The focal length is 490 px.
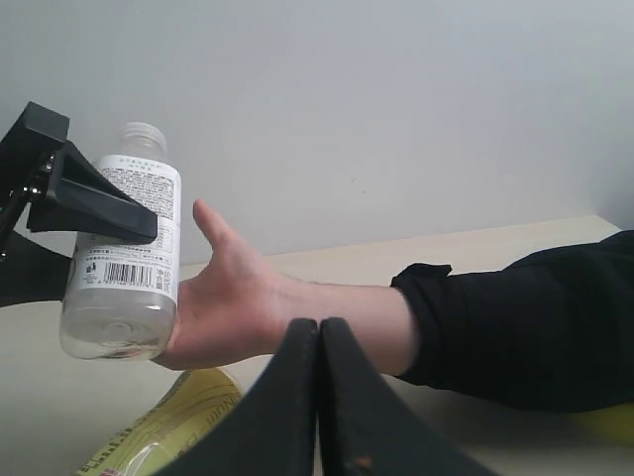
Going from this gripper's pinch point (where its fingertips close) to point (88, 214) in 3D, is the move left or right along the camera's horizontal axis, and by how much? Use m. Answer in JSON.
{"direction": "left", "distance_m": 0.119}

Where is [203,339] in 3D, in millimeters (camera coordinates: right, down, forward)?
(-68, 73, 296)

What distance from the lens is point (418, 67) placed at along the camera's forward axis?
2.039 ft

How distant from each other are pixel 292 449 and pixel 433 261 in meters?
0.613

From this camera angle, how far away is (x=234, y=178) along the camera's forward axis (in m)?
0.671

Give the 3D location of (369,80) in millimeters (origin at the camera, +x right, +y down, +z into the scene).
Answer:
(68, -177, 624)

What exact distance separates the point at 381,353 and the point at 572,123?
515 millimetres

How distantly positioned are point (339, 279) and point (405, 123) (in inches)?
8.86

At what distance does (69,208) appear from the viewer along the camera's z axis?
0.249 meters

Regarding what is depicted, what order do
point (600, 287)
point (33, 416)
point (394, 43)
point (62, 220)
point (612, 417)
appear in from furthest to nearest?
point (394, 43) → point (33, 416) → point (612, 417) → point (600, 287) → point (62, 220)

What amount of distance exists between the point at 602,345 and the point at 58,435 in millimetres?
436

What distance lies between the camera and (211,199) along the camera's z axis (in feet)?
2.241

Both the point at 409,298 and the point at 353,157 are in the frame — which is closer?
the point at 409,298

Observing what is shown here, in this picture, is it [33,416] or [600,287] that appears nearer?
[600,287]

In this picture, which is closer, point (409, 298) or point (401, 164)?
point (409, 298)

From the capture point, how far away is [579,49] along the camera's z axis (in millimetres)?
626

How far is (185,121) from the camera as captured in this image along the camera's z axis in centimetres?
63.3

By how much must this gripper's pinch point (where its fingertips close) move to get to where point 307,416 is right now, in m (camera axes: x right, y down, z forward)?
(-0.003, -0.003, -0.043)

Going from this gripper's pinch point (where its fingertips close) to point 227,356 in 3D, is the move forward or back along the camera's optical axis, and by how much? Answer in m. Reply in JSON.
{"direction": "forward", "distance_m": 0.178}

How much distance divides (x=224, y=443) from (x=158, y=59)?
60.4cm

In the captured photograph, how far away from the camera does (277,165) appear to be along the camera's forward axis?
2.188 ft

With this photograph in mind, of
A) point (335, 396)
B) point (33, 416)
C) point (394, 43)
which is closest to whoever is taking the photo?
point (335, 396)

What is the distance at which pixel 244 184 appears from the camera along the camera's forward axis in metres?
0.677

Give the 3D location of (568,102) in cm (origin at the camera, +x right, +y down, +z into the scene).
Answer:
(33.7, -15.6, 65.8)

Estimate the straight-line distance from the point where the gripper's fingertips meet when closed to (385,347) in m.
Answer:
0.210

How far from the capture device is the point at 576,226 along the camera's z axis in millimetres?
714

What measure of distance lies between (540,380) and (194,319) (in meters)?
0.224
